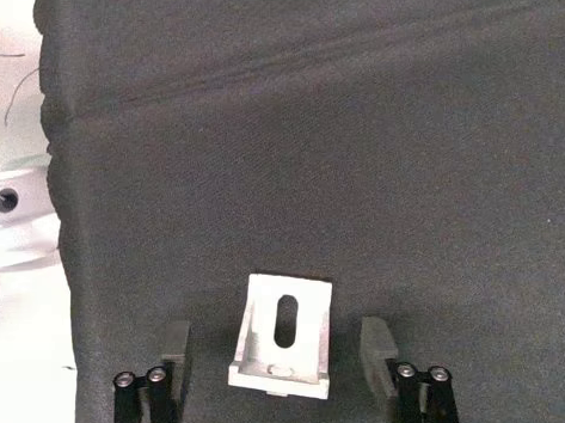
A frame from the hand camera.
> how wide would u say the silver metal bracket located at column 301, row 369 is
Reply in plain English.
The silver metal bracket located at column 301, row 369: about 1.4 in.
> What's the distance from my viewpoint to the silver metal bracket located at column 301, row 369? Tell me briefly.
7.2 in, roughly.
